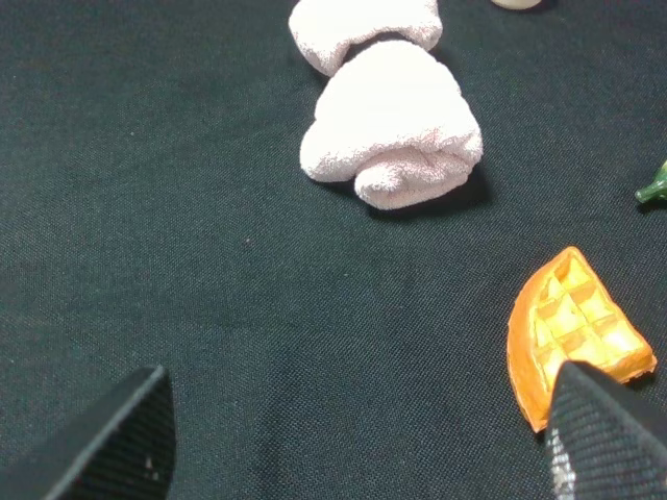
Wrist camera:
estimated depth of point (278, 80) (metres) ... 0.463
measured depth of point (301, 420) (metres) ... 0.335
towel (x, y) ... (389, 130)
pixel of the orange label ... not in frame
